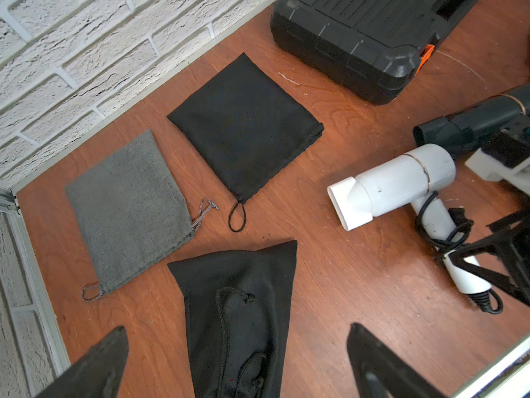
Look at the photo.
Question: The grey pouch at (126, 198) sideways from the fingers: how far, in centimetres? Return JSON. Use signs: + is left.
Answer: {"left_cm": 21.9}

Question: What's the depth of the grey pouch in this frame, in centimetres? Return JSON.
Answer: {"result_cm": 43.3}

